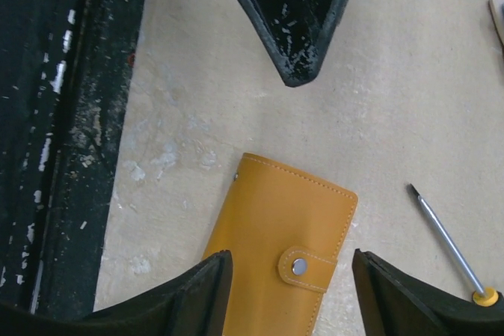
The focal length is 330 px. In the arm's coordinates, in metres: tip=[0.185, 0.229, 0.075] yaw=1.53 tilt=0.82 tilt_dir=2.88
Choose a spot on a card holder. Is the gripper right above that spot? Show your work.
Card holder: at (283, 220)
Going straight down, the gripper lands at: (278, 229)
Error right in the image ~ 0.003 m
Error up in the image ~ 0.005 m
Image right, in the arm's axes = (cos(yaw), sin(yaw)) = (cos(1.53), sin(1.53)) = (0.041, 0.999)
Image up, in the arm's axes = (-sin(yaw), cos(yaw)) = (-0.999, 0.041)
Move = error right * image right + error up * image up = 0.003 * (0.041, 0.999) + 0.005 * (-0.999, 0.041) = (-0.005, 0.003) m
New position = tip + move = (0.185, 0.229) + (-0.005, 0.003) = (0.180, 0.232) m
Distance to move = sqrt((-0.005)**2 + 0.003**2) = 0.006 m
Lined up (within 0.02 m)? 0.006 < 0.02, so yes
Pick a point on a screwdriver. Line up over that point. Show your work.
Screwdriver: at (486, 297)
Going straight down, the gripper lands at: (278, 229)
Error right in the image ~ 0.156 m
Error up in the image ~ -0.058 m
Image right, in the arm's axes = (cos(yaw), sin(yaw)) = (cos(1.53), sin(1.53)) = (0.041, 0.999)
Image up, in the arm's axes = (-sin(yaw), cos(yaw)) = (-0.999, 0.041)
Move = error right * image right + error up * image up = 0.156 * (0.041, 0.999) + (-0.058) * (-0.999, 0.041) = (0.064, 0.153) m
New position = tip + move = (0.185, 0.229) + (0.064, 0.153) = (0.249, 0.382) m
Distance to move = sqrt(0.064**2 + 0.153**2) = 0.166 m
Lined up to begin with (within 0.02 m)? 0.166 >= 0.02, so no
